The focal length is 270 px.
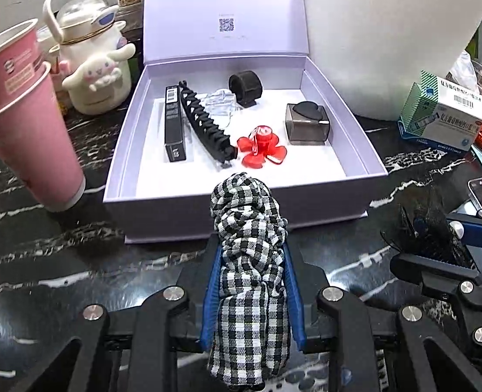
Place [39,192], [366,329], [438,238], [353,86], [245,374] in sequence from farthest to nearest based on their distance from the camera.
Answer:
[353,86] → [39,192] → [438,238] → [245,374] → [366,329]

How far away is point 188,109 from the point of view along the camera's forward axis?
0.288m

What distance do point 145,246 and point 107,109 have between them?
22.0 cm

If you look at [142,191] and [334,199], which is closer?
[334,199]

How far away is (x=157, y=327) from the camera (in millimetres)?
67

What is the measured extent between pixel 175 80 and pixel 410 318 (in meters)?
0.355

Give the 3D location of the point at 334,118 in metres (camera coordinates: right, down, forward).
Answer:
(0.104, -0.085, 0.275)

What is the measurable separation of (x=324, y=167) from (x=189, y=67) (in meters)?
0.213

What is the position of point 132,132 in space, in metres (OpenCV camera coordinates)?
(-0.110, -0.062, 0.248)

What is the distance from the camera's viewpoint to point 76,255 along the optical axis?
0.682 ft

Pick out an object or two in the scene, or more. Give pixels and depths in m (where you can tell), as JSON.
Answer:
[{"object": "black ring", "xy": [245, 87]}, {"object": "white foam slab", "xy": [382, 18], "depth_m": 0.232}, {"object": "black toothed clip", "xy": [208, 127], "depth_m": 0.263}, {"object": "medicine box", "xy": [442, 114], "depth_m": 0.258}, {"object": "open lilac box", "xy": [179, 211], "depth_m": 0.192}, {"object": "red flower clip", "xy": [263, 149], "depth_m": 0.271}]

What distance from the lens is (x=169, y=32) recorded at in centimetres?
29.3

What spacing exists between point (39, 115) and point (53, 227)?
119 millimetres

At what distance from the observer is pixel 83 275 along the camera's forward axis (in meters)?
0.197

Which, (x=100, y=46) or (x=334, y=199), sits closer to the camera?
(x=334, y=199)

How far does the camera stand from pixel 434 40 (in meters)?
0.219

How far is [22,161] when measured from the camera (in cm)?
16.5

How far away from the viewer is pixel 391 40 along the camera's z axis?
0.804 ft
